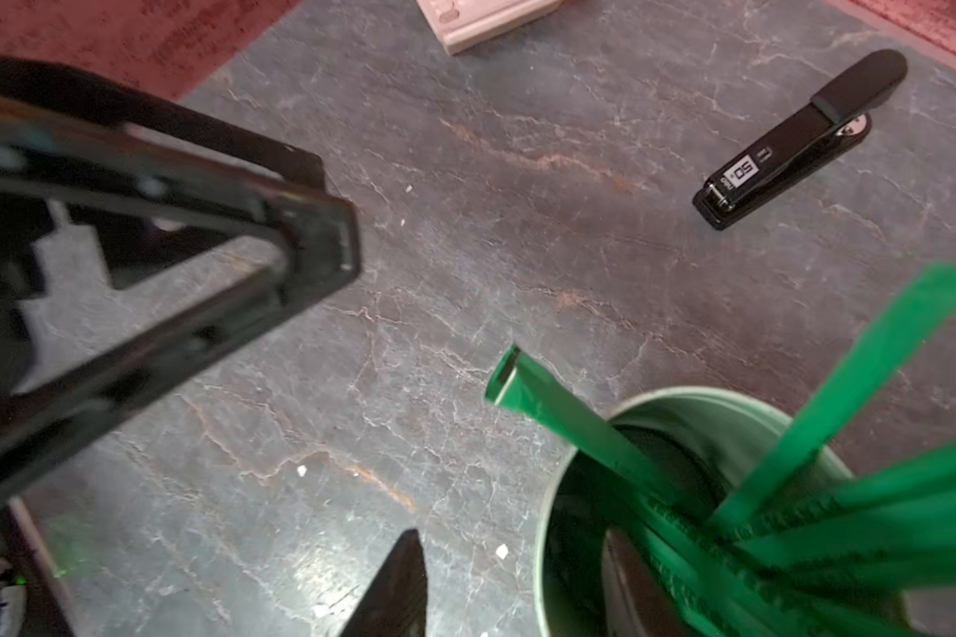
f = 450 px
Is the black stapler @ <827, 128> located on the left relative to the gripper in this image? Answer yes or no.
no
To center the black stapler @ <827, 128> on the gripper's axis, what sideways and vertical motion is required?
right by 20.6 cm; up by 5.1 cm
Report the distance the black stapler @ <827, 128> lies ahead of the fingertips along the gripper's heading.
26.0 cm
